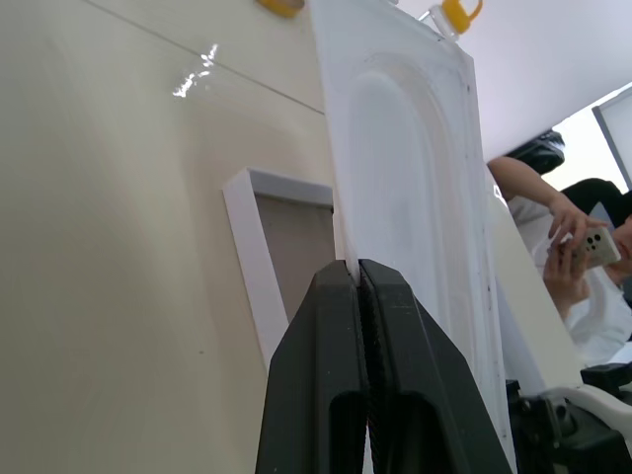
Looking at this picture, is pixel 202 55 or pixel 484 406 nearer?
pixel 484 406

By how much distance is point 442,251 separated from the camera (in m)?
0.155

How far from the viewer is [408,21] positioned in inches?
5.79

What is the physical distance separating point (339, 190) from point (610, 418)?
18.6 centimetres

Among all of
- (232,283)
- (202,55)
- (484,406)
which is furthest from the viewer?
(202,55)

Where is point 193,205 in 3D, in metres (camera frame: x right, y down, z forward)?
(-0.057, -0.016, 0.182)

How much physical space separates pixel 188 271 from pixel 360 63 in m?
0.106

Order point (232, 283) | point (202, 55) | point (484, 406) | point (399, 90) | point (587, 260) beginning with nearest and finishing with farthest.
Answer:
1. point (484, 406)
2. point (399, 90)
3. point (232, 283)
4. point (202, 55)
5. point (587, 260)

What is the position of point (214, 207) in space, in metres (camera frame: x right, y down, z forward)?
(-0.050, -0.015, 0.190)

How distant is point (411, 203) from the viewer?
0.484 feet

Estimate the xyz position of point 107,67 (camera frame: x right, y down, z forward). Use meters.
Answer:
(-0.098, -0.080, 0.180)

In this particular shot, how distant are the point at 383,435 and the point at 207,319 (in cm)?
11.2

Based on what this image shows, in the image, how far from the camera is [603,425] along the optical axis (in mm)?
189

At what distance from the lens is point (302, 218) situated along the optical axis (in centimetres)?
23.3

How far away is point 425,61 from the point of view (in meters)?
0.153

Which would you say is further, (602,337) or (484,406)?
(602,337)

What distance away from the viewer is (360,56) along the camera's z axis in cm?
12.9

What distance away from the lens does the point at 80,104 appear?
16.1 centimetres

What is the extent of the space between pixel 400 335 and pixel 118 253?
0.119 meters

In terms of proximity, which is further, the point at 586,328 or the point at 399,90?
the point at 586,328

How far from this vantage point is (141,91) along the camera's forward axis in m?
0.189

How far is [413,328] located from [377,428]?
0.058 ft

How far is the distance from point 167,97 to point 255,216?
7.8 centimetres
